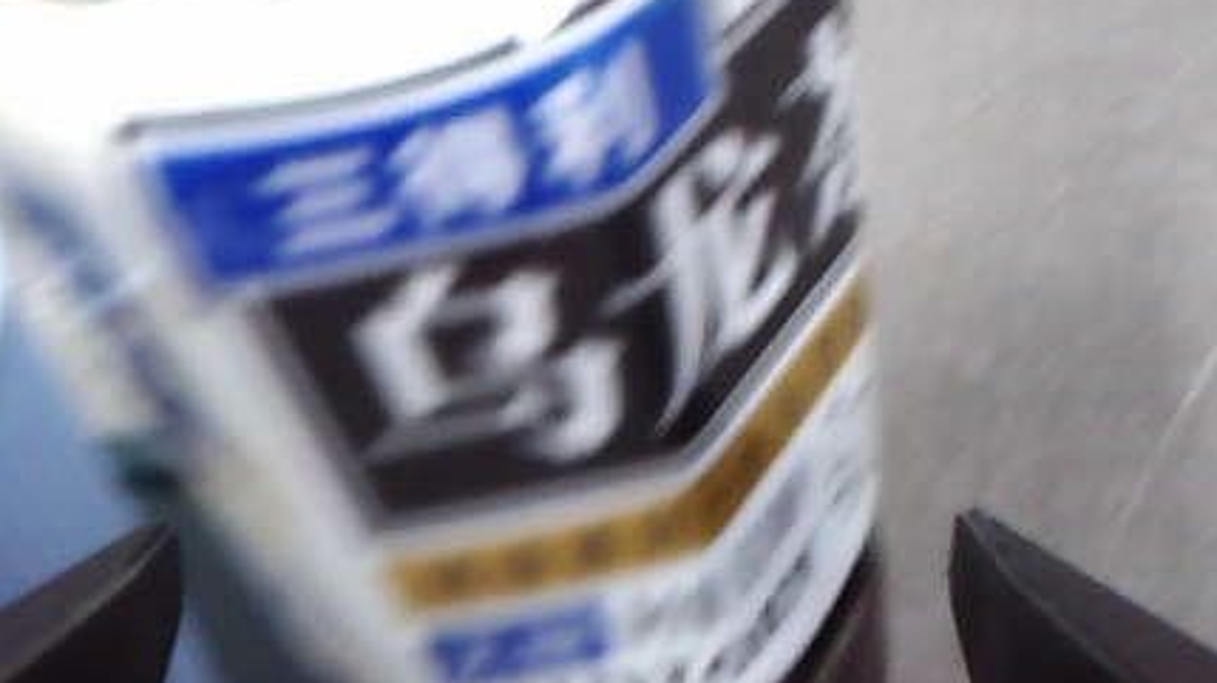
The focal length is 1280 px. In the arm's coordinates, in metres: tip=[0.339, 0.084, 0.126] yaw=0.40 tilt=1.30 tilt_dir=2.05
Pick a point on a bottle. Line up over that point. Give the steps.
Bottle: pixel (486, 230)
Spot straight below the gripper: (574, 558)
Gap right in the image ≈ 0.011 m (as if seen from straight overhead; perspective puts the point's pixel left of the landing spot)
Gap up in the image ≈ -0.021 m (as if seen from straight overhead; perspective puts the point's pixel above the landing spot)
Image right, in the arm's axes = (cos(yaw), sin(yaw)) = (cos(0.40), sin(0.40)) = (0.921, 0.389)
Image up, in the arm's axes = (-sin(yaw), cos(yaw)) = (-0.389, 0.921)
Move = gap right × image right + gap up × image up = 0.011 × (0.921, 0.389) + (-0.021) × (-0.389, 0.921) = (0.018, -0.015) m
Goal = tip + move = (0.339, 0.084) + (0.018, -0.015) = (0.357, 0.069) m
Length of the move = √(0.018² + (-0.015)²) = 0.023 m
Already lined up (within 0.02 m)? 0.023 ≥ 0.02, so no
